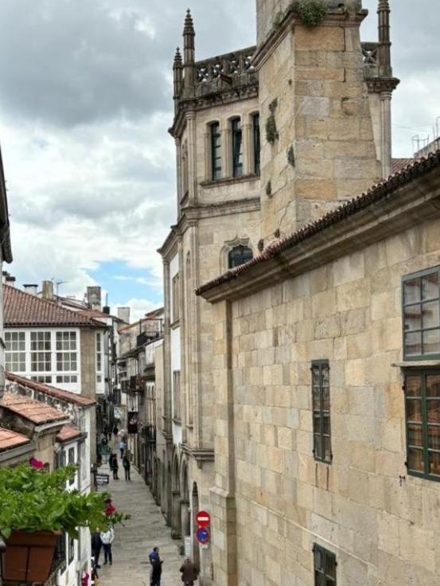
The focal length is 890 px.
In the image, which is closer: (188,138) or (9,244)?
(9,244)

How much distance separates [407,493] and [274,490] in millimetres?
4884

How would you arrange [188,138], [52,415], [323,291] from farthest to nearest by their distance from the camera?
[188,138] → [52,415] → [323,291]

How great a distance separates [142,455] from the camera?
6565cm

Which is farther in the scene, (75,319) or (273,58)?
(75,319)

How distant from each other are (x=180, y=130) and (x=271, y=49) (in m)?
16.7

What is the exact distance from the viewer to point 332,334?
429 inches

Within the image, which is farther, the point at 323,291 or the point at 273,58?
the point at 273,58

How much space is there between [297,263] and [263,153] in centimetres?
554

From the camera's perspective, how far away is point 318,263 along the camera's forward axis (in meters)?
11.3

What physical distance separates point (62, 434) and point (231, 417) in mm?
8425

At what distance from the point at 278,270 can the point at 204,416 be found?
17.9 m

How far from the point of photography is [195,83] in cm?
3125

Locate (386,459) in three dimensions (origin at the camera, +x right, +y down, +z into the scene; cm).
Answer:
(176, 177, 931)

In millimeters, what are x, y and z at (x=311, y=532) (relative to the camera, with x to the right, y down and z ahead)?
(1218, 3184, 11655)

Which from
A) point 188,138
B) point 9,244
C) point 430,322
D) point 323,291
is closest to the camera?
point 430,322

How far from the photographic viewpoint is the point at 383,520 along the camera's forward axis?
9342mm

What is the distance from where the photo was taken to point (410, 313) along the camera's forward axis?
8.81 metres

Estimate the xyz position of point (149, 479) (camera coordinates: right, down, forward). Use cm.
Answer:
(-479, 1261, 5942)

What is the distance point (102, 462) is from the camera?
62.6 m

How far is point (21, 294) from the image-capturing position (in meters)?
48.2

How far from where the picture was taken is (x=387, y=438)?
9301 mm

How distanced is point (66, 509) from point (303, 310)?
511cm
